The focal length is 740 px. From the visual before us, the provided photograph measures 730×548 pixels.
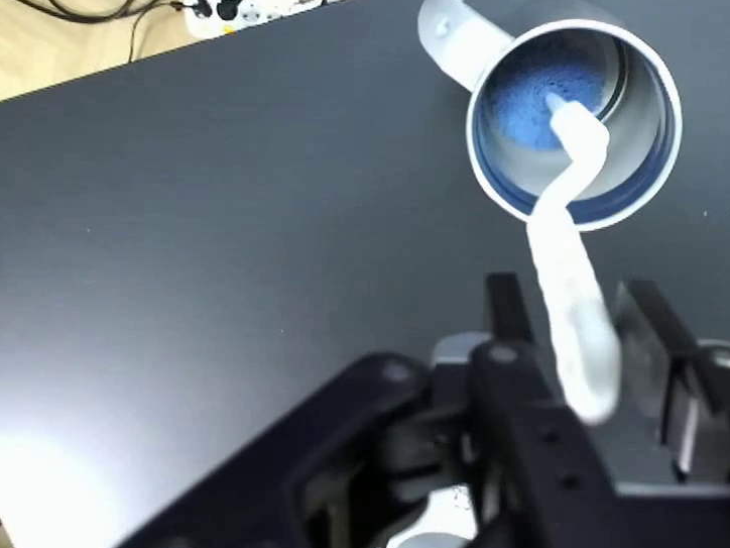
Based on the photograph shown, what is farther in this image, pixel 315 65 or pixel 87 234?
pixel 87 234

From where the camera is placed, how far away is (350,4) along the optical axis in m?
0.511

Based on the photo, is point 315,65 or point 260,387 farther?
point 260,387

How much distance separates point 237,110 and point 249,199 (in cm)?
6.8

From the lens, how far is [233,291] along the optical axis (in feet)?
2.003

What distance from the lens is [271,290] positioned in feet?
1.976

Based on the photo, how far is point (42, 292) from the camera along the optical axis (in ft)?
2.133

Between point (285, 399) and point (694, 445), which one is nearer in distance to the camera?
point (694, 445)

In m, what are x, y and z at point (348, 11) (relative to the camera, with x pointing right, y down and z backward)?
(-0.011, -0.183, -0.512)

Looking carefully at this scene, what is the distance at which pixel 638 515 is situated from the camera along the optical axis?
91mm

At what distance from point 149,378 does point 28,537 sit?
231 millimetres

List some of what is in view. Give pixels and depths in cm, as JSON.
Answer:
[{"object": "flat black tabletop", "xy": [192, 200], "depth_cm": 59.0}]

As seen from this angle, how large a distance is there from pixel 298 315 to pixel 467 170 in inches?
7.18

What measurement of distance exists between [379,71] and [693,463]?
0.436m

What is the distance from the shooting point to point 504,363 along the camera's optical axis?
0.408 ft

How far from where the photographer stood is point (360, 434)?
10.6 centimetres

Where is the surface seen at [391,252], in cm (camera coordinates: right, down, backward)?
(2.1, -1.6, -56.9)

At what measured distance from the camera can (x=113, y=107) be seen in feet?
1.895
